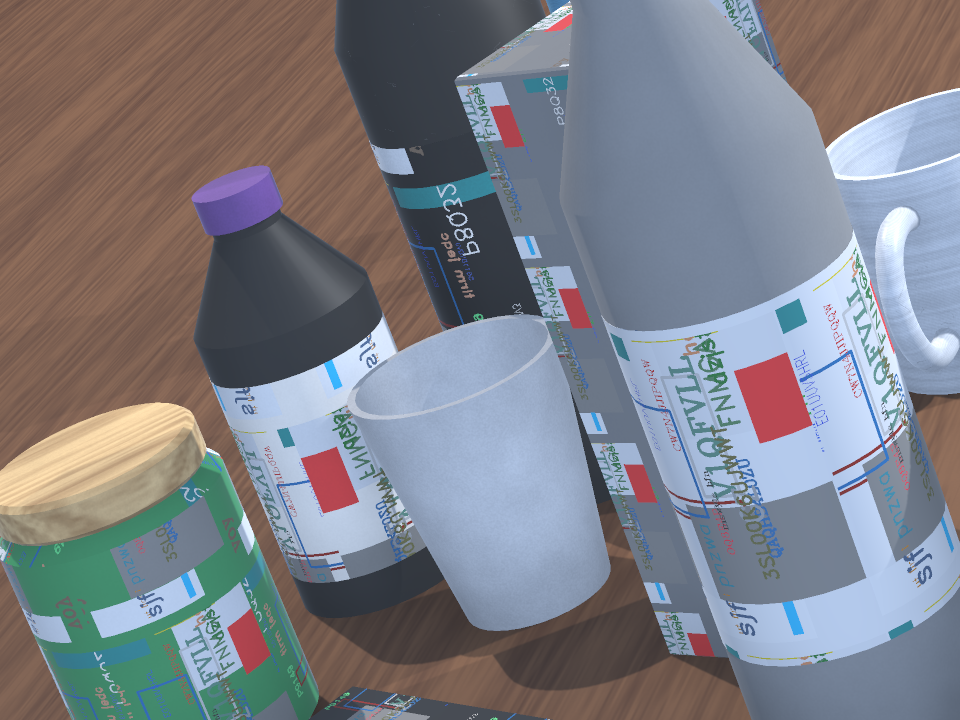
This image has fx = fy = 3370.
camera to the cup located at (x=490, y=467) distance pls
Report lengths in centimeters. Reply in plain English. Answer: 113.5cm.
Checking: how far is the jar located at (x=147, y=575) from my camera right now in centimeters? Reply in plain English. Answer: It's about 110.0cm away.
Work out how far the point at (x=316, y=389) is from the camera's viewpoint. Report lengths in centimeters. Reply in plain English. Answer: 119.4cm.
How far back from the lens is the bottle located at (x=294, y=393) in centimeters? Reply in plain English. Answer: I'd estimate 119.4cm.
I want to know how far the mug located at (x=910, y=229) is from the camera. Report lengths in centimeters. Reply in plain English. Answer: That's 118.5cm.
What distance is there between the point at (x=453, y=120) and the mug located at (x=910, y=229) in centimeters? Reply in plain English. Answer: About 16.5cm.
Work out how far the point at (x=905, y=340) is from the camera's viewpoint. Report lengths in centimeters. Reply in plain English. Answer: Depth: 117.5cm.
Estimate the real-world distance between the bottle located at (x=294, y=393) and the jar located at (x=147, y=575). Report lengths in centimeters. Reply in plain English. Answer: Roughly 11.9cm in a straight line.
